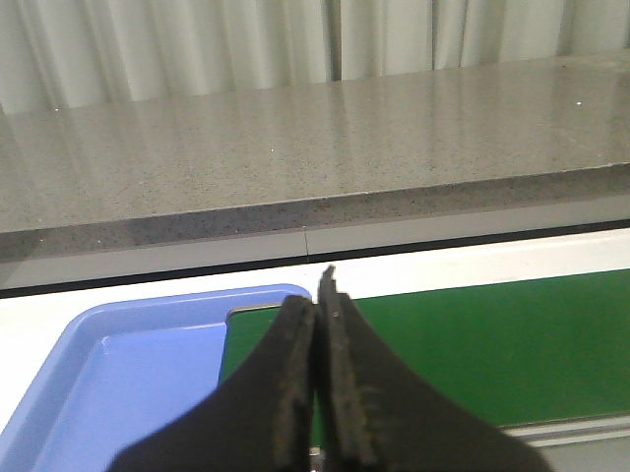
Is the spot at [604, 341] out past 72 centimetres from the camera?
No.
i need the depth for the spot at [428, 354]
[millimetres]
About 383 millimetres.
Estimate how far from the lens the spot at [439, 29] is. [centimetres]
About 112.7 centimetres.
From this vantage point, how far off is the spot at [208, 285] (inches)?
About 24.2 inches.
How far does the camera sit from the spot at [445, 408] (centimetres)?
About 6.9 centimetres.
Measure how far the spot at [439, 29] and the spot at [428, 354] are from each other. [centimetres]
About 94.1 centimetres.
